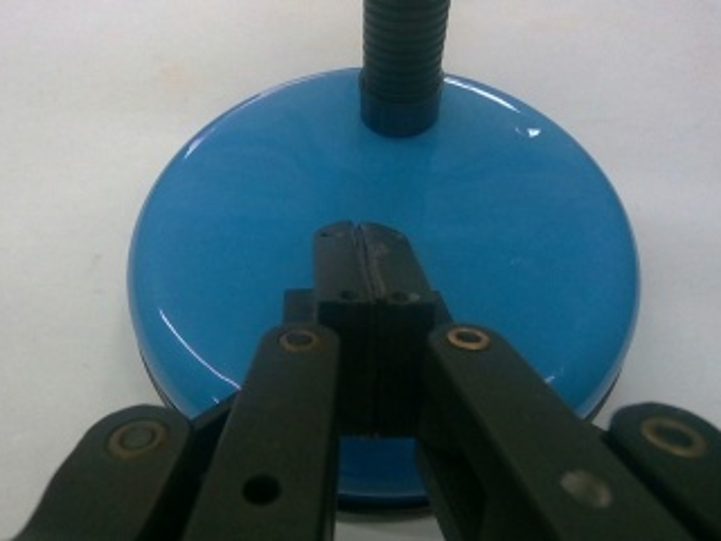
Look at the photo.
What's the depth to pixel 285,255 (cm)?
roughly 12.5 cm
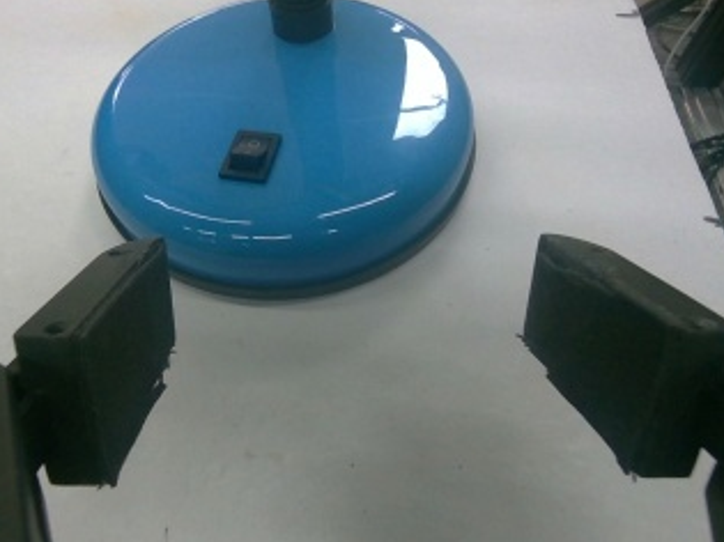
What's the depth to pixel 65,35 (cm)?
roughly 23.5 cm
